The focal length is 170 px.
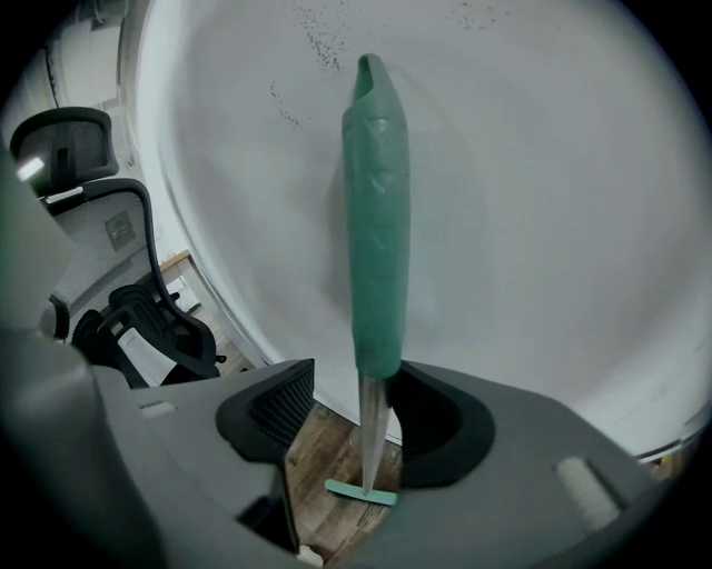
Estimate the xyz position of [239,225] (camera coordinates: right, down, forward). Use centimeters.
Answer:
(-12.4, -6.0, 16.1)

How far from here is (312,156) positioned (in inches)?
3.22

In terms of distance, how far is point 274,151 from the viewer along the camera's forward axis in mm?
91

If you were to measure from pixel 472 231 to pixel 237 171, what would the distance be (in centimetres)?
18.0

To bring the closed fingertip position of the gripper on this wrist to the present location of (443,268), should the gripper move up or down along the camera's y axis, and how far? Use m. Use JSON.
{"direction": "up", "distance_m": 0.059}

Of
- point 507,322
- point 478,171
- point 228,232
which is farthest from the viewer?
point 228,232

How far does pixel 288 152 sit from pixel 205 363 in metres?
0.599

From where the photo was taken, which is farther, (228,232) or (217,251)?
(217,251)

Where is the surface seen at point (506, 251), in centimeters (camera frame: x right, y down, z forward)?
(7.0, -1.3, 6.0)

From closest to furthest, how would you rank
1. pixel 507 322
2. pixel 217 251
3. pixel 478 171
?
1. pixel 478 171
2. pixel 507 322
3. pixel 217 251

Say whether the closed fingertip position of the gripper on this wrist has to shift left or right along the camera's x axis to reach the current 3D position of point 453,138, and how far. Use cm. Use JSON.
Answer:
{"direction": "right", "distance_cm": 4.6}

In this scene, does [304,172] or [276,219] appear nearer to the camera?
[304,172]

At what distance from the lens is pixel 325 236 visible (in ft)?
0.362

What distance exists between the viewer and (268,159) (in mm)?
96

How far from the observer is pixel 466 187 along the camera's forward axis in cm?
5.6

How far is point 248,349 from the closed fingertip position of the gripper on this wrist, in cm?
80.9

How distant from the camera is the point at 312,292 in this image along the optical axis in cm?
15.7

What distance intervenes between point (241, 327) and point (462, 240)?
73.0cm

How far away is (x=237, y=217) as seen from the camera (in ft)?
0.508

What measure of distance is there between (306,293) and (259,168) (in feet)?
0.385

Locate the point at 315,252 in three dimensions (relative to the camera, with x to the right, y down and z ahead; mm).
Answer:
(-28, -20, 123)

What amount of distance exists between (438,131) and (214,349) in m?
0.699

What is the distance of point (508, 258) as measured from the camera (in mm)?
61

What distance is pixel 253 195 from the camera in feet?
0.402

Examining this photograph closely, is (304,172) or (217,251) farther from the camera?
(217,251)

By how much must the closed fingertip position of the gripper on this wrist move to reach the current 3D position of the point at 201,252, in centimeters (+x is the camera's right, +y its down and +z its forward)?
(-37.8, -12.2, 23.9)

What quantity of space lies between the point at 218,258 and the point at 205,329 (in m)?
0.371
